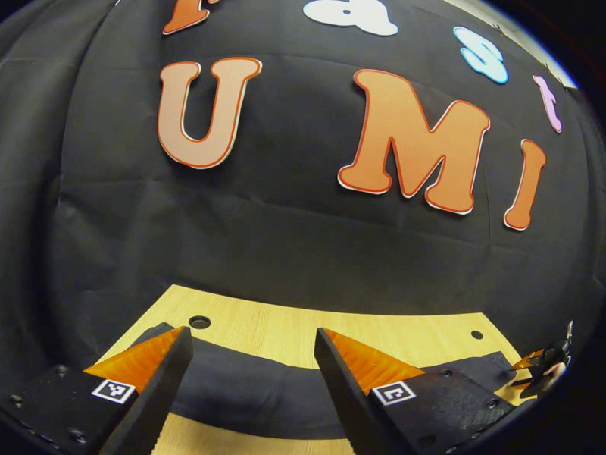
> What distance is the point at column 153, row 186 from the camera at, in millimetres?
549
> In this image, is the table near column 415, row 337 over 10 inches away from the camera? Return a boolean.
True
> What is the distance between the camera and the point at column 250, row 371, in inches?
15.6
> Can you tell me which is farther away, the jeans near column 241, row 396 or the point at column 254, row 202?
point at column 254, row 202
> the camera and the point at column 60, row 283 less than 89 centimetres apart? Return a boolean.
True
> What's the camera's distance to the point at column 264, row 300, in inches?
26.2
